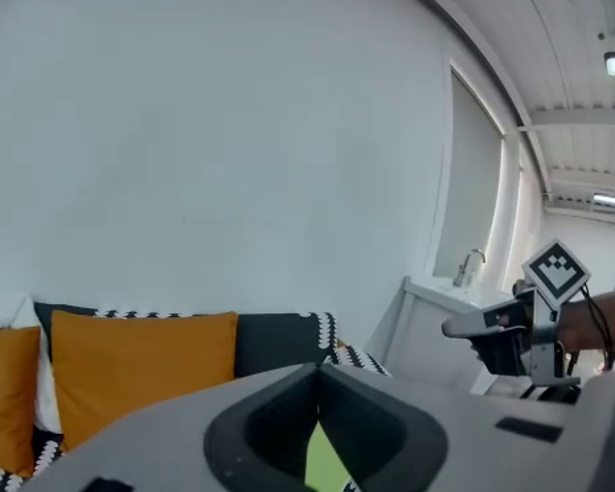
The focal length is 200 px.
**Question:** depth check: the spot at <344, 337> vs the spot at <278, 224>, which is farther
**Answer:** It would be the spot at <344, 337>.

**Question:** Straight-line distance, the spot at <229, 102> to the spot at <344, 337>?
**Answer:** Around 97.5 centimeters, point to point.

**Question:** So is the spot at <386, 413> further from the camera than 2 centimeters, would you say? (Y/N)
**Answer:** Y.

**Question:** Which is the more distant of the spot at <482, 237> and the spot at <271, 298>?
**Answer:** The spot at <482, 237> is further.

